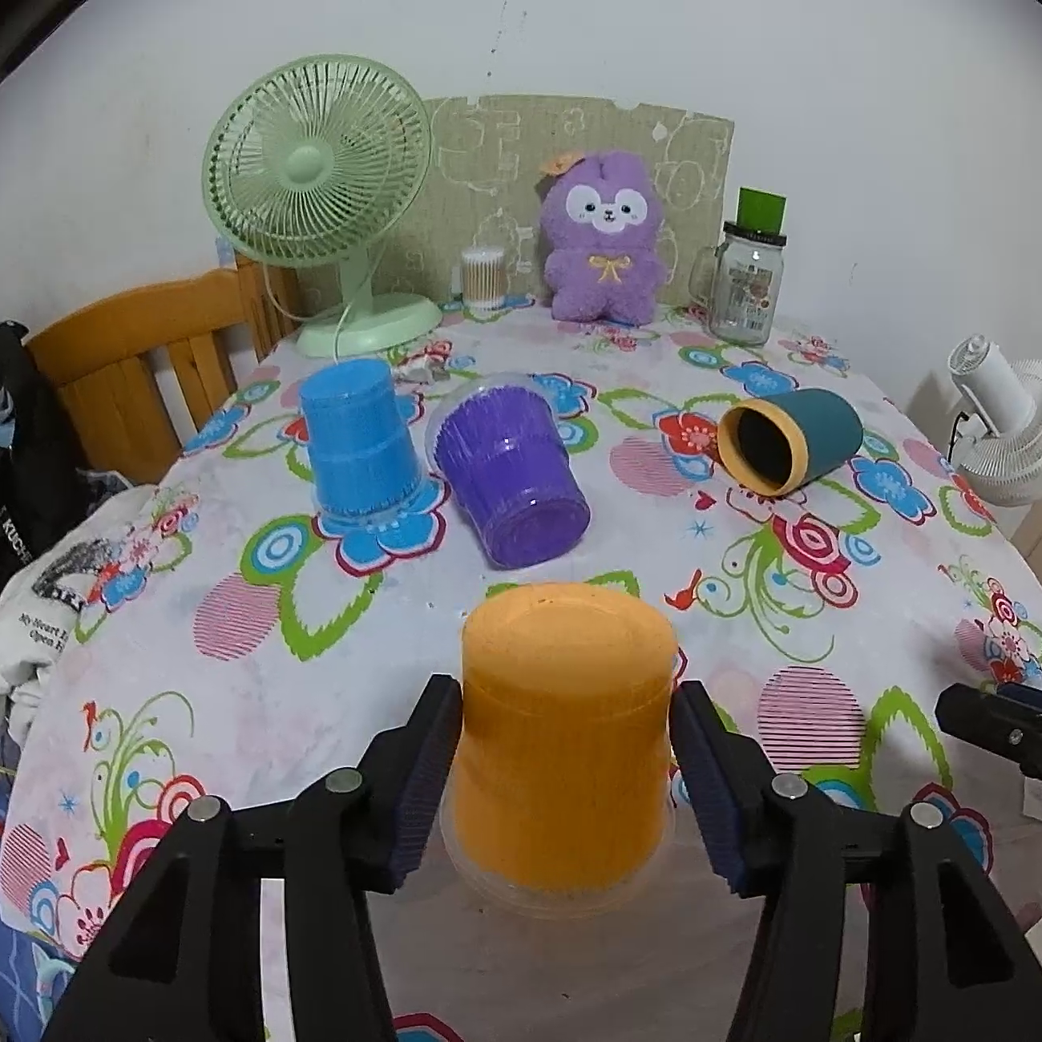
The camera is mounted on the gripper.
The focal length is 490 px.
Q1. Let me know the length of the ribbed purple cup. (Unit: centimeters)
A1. 9.7

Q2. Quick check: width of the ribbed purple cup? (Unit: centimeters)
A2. 5.9

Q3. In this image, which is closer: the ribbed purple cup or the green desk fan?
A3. ribbed purple cup

